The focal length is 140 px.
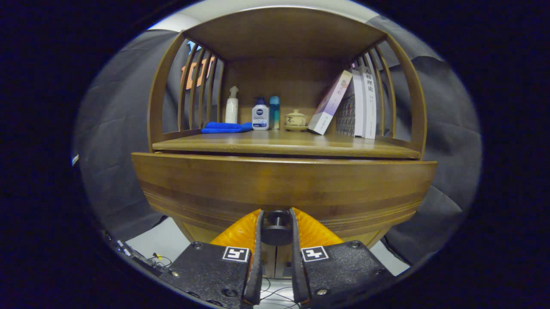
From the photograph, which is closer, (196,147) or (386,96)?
(196,147)

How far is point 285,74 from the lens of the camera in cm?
43.0

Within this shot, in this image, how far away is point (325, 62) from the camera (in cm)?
39.8

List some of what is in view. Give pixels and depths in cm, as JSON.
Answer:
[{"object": "drawer", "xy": [283, 184], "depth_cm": 15.9}]

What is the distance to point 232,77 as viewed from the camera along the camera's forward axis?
0.44 meters

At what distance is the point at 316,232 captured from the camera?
9.6 centimetres

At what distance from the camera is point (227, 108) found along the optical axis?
1.440ft

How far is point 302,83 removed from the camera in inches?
17.29

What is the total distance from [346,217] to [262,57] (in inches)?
24.52

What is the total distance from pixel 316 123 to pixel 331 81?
268 millimetres

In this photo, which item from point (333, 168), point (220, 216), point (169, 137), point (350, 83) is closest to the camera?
point (333, 168)

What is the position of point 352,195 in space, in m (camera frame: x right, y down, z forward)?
(0.100, 0.061, 0.162)

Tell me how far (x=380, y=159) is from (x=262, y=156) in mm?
170

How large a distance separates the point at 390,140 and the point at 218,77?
61.4 centimetres

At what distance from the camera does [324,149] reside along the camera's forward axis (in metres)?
0.17

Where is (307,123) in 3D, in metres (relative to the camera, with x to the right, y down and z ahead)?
(0.103, -0.137, 0.482)

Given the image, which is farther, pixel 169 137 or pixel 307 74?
pixel 307 74

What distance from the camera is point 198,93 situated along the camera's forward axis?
0.34 metres
